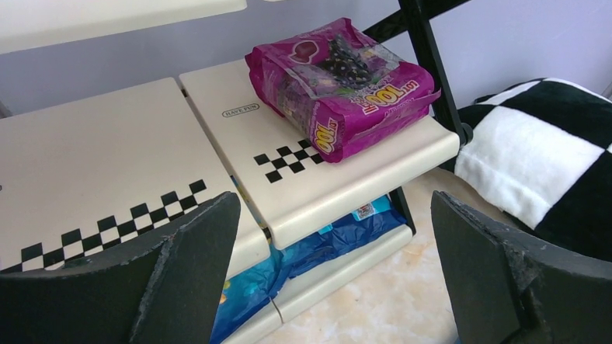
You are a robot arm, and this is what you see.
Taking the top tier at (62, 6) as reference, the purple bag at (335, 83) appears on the right side in the photo.
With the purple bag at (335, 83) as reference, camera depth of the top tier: closer.
